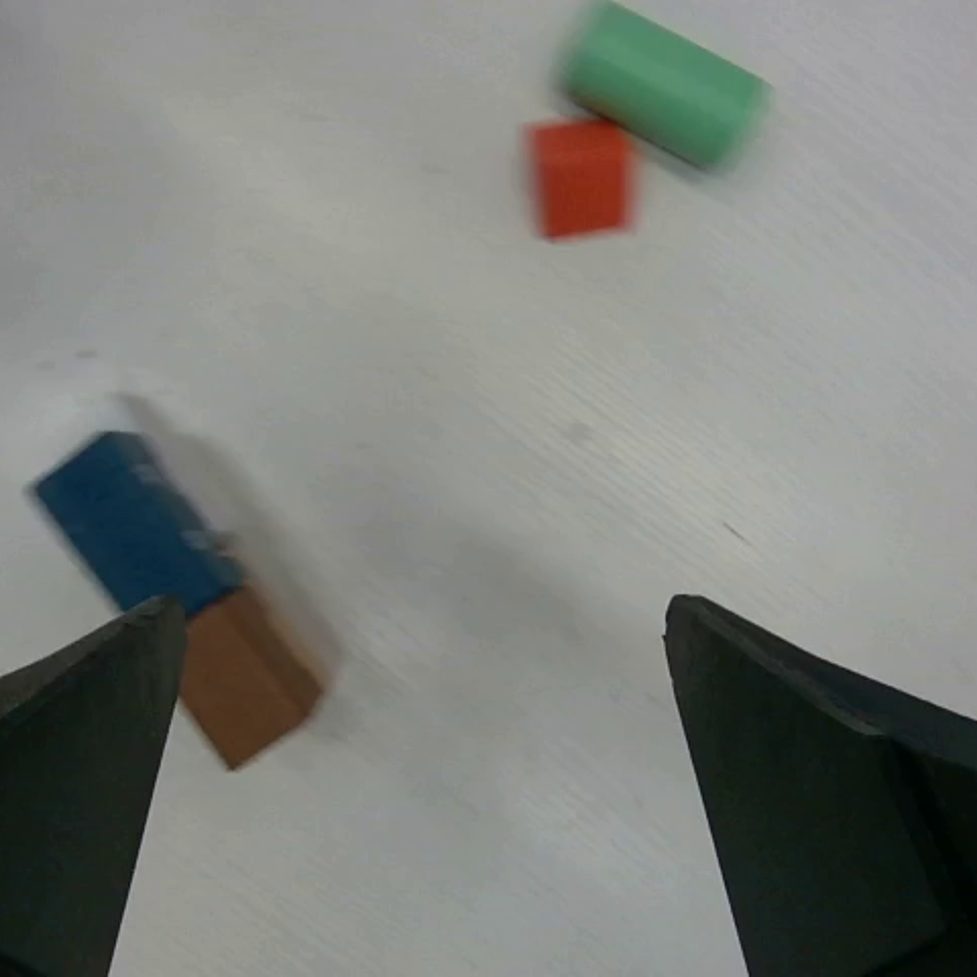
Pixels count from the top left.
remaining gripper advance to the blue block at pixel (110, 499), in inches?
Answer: Roughly 2.4 in.
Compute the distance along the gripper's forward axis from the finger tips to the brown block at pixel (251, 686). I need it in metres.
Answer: Approx. 0.022 m.
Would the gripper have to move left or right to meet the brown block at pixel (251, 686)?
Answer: Left for the brown block at pixel (251, 686).
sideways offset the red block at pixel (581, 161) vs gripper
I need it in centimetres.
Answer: 4.5 cm to the right.
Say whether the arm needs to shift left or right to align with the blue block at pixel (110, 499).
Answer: Hmm, left.
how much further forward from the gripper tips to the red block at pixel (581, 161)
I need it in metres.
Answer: That'd be 0.152 m.
